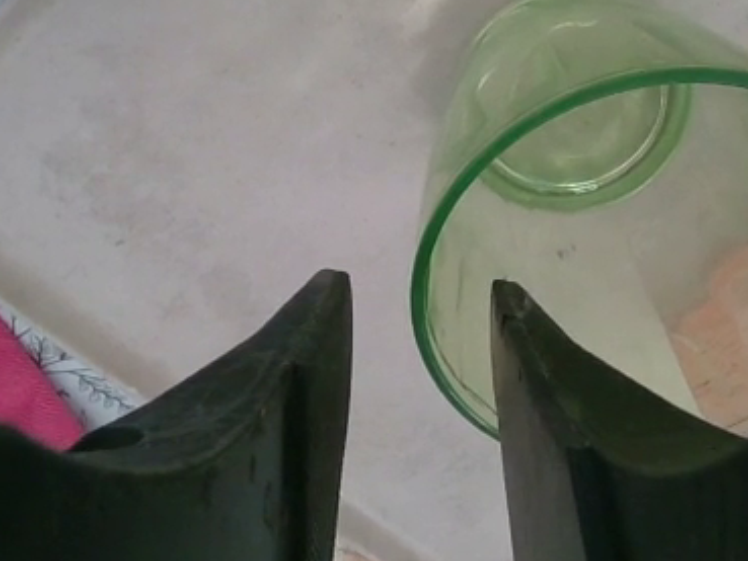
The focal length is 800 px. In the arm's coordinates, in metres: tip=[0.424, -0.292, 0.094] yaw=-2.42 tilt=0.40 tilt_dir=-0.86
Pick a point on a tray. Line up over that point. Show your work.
Tray: at (179, 69)
Spot straight below the gripper: (420, 132)
Gap right in the image ≈ -0.064 m
Gap up in the image ≈ 0.019 m
Image right, in the arm's axes = (cos(yaw), sin(yaw)) = (cos(-2.42), sin(-2.42)) = (-0.751, -0.661)
Image up, in the arm's axes = (-sin(yaw), cos(yaw)) = (0.661, -0.751)
Move = gap right * image right + gap up * image up = -0.064 * (-0.751, -0.661) + 0.019 * (0.661, -0.751) = (0.061, 0.028) m
Target = tip + move = (0.424, -0.292) + (0.061, 0.028) = (0.485, -0.264) m
Distance to move = sqrt(0.061^2 + 0.028^2) = 0.067 m
Lined up before the move (within 0.02 m)? 0.067 >= 0.02, so no
